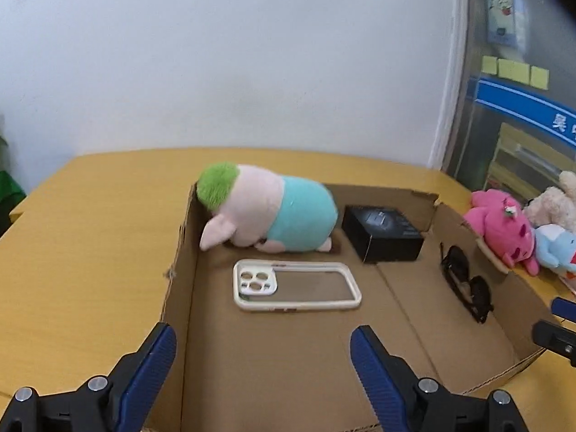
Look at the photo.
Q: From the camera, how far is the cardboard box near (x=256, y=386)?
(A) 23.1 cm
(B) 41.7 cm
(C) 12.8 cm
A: A
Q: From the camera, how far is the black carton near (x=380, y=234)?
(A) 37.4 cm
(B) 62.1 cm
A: A
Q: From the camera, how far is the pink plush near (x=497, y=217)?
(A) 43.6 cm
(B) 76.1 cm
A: A
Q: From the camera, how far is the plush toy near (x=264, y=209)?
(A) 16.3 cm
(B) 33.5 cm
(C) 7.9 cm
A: B
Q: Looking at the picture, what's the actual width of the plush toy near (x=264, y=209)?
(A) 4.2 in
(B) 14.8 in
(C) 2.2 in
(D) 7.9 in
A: A
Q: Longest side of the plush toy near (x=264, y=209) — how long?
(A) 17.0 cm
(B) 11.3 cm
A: A
